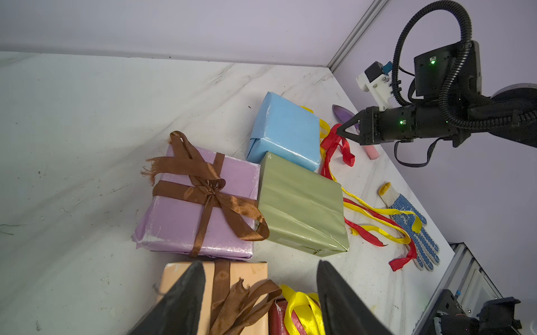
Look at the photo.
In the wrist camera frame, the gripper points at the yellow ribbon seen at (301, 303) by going down.
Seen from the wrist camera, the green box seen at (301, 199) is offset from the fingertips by 6.4 cm right.
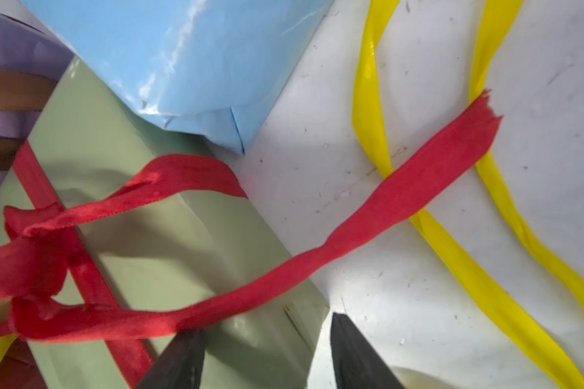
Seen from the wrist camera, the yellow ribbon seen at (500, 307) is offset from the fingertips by 10.4 cm right.
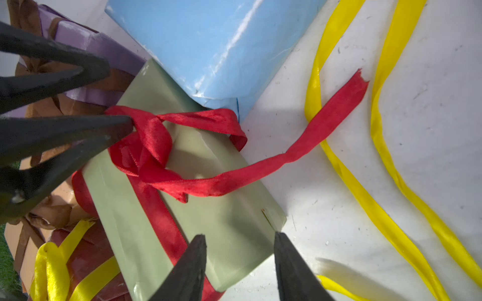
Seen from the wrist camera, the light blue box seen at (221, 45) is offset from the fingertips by 1.1 cm left.
